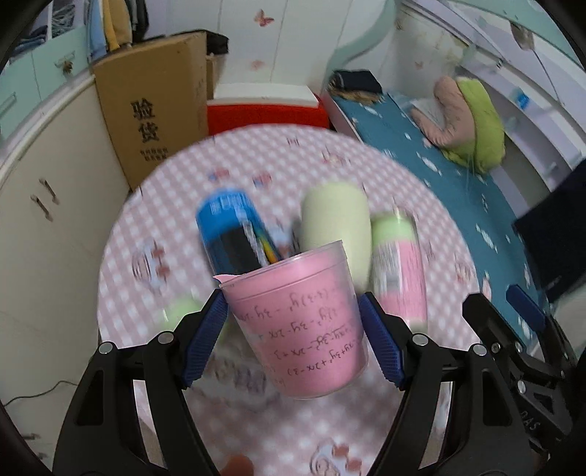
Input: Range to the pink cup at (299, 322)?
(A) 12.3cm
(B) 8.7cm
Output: B
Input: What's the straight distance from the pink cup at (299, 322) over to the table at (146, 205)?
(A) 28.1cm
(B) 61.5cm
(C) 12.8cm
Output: A
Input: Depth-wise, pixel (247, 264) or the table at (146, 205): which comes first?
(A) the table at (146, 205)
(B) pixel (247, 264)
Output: B
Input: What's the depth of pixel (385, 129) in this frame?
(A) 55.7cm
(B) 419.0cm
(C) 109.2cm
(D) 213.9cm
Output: C
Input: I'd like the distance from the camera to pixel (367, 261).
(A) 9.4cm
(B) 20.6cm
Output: B
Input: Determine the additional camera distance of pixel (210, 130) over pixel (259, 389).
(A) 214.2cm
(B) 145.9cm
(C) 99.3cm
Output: C
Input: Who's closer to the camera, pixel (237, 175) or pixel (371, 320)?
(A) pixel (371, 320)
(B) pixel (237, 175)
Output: A
